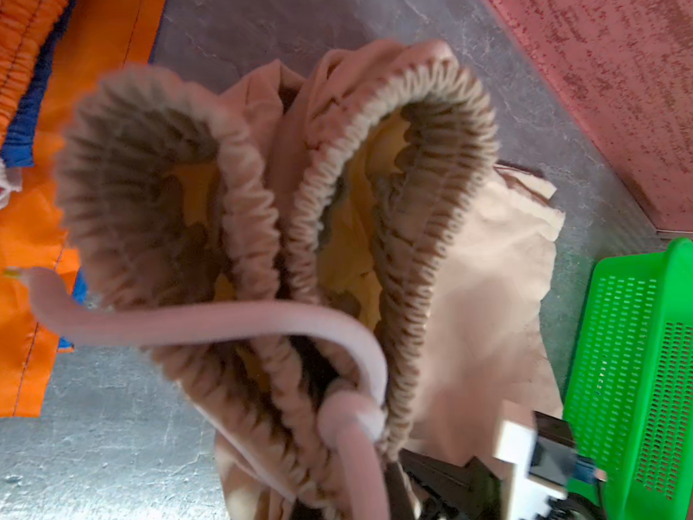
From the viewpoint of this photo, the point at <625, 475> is 44 centimeters away.
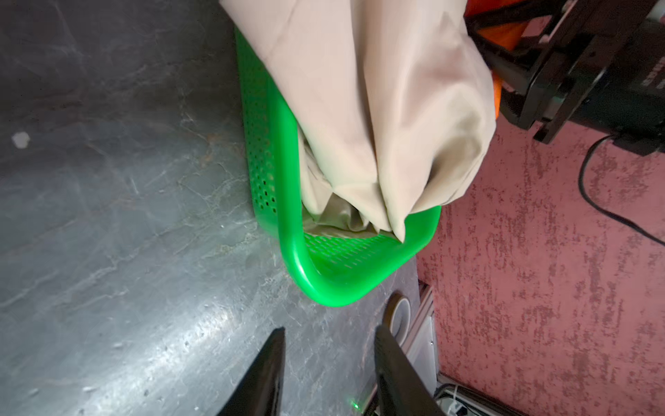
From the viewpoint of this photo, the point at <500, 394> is 58 centimeters away.
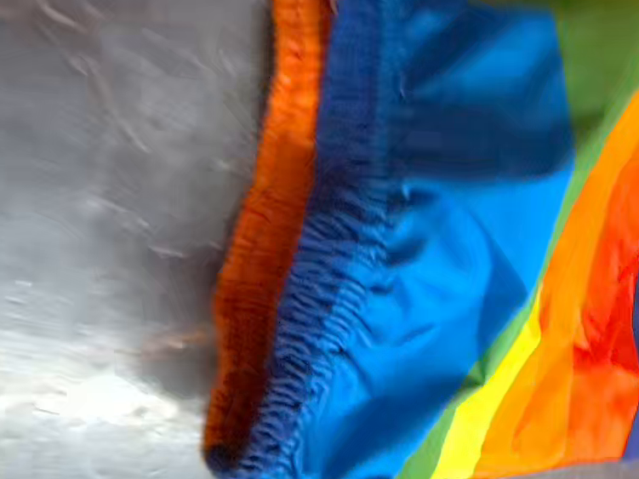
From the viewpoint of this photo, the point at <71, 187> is 18 centimeters away.
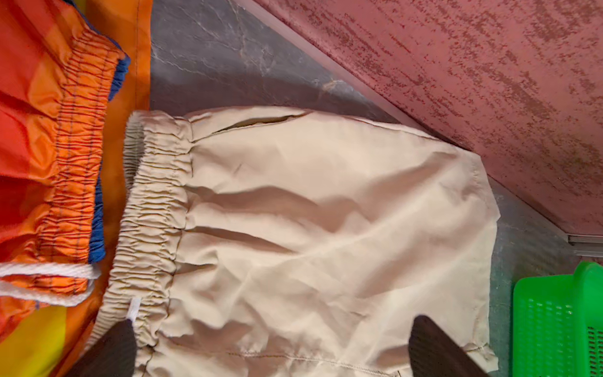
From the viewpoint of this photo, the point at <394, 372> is 40 centimeters away.
